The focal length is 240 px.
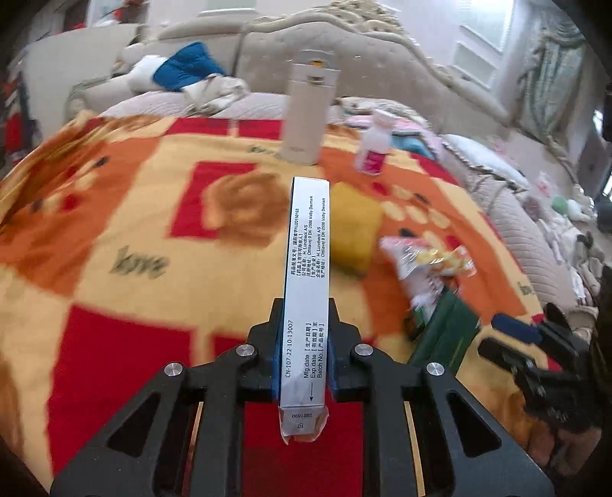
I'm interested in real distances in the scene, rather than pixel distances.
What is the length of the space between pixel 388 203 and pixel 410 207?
3.9 centimetres

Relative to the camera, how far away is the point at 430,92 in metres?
1.172

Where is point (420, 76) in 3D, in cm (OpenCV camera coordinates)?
(78.4, -115.5, 110.5)

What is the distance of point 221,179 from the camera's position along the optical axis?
0.271 metres

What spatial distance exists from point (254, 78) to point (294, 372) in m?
1.635

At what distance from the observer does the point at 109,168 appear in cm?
24.3

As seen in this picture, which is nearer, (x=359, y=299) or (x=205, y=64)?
(x=359, y=299)

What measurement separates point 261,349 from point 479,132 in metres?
2.122

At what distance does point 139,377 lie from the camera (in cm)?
11.0

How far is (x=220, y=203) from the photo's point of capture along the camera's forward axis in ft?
0.789

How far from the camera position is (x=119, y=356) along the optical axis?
0.375ft

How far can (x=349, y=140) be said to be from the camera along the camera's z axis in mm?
461

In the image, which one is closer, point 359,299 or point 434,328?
point 434,328

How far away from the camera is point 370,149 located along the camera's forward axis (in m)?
0.335

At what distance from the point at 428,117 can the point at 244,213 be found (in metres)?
1.683

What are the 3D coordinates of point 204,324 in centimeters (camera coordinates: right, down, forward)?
(-6.9, 5.3, 15.1)

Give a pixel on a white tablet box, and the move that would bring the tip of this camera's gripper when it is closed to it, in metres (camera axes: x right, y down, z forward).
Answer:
(306, 291), offset (0.002, -0.019, -0.039)

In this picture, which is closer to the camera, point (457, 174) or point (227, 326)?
point (227, 326)
